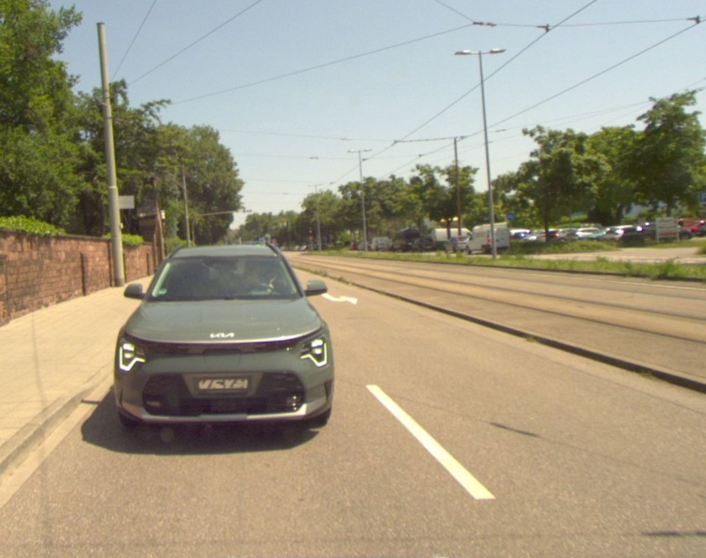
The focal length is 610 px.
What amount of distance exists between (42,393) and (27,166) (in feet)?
80.2

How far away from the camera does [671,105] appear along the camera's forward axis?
143ft

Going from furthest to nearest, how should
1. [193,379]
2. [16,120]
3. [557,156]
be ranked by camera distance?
1. [557,156]
2. [16,120]
3. [193,379]

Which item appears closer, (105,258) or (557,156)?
(105,258)

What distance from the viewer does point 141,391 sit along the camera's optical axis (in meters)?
4.30

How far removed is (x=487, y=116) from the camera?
3027cm

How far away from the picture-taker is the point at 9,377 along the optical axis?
7333mm

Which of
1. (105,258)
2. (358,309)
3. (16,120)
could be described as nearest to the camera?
(358,309)

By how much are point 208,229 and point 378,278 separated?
170 feet

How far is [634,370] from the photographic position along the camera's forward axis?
789 cm

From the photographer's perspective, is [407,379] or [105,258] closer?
[407,379]

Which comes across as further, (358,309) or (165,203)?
(165,203)

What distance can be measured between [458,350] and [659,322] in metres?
3.89

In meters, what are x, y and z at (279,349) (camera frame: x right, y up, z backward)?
(-0.60, -0.53, -4.61)

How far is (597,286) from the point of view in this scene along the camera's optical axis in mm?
18364

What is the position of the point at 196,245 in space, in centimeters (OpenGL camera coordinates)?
(-1861, 389, -6863)

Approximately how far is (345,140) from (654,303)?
556 inches

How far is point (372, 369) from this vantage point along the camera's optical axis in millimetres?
8351

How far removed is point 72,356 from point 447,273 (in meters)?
19.8

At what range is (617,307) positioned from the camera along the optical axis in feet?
45.1

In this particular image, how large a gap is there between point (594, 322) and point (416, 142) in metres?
15.6

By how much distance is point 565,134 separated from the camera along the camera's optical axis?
45.9 meters

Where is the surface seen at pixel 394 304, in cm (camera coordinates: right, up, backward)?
(89, -66, -1665)
